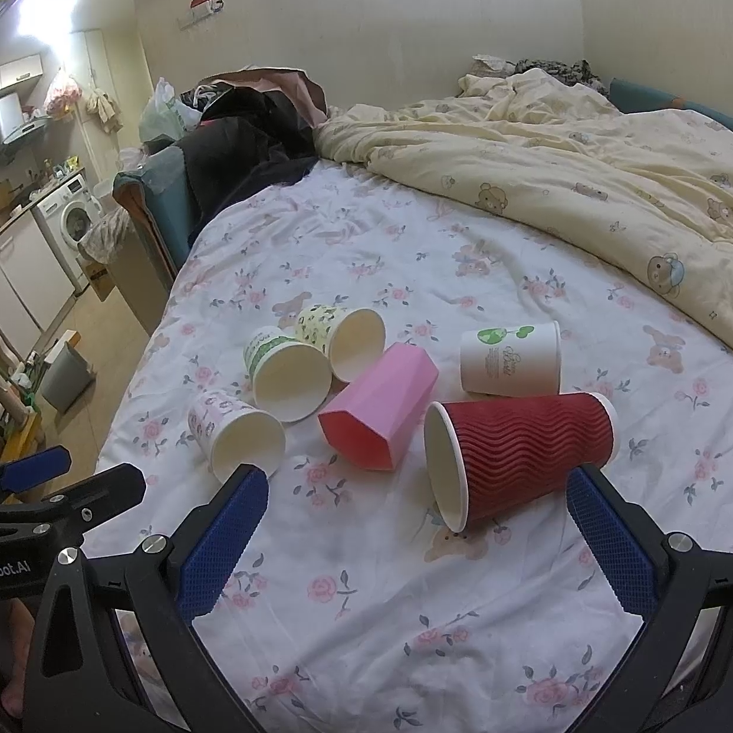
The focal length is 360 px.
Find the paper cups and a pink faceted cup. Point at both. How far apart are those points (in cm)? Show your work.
Paper cups: pixel (290, 375), depth ≈ 29.1 cm
Pink faceted cup: pixel (381, 411), depth ≈ 25.3 cm
Offset across the image ≈ 8.4 cm
Depth offset = 29.1 - 25.3 = 3.8 cm
Distance = √(offset across the image² + depth offset²) = √(8.4² + 3.8²) = 9.2 cm
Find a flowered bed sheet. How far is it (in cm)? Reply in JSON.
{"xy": [431, 607], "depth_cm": 19.4}
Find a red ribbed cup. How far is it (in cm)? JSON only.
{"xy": [525, 452], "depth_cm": 20.5}
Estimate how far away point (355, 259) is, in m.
0.496
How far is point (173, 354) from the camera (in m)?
0.368
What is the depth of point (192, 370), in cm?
36.1
